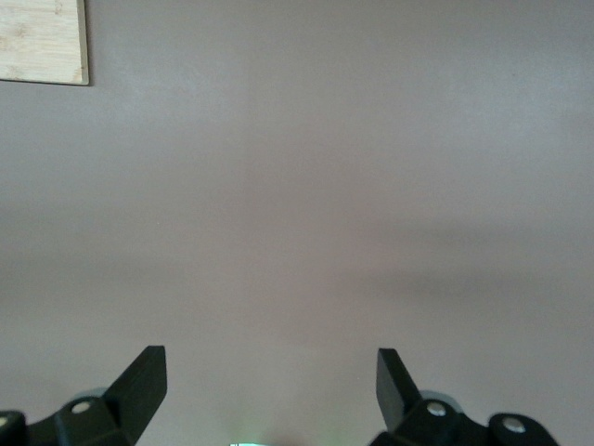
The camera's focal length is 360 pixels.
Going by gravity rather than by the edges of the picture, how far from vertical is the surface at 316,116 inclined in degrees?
90 degrees
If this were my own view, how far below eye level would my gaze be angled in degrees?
77 degrees
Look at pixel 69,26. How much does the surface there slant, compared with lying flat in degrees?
1 degree
